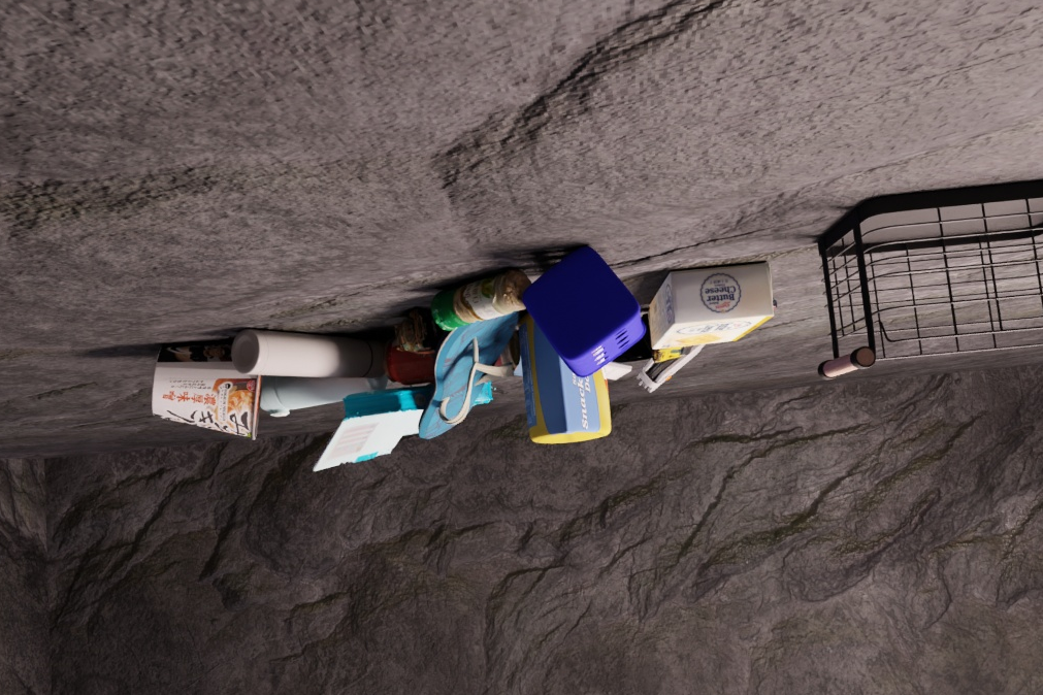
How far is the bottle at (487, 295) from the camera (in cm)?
92.3
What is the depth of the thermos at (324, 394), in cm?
138.7
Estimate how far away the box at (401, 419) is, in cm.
125.9
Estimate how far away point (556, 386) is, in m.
1.064
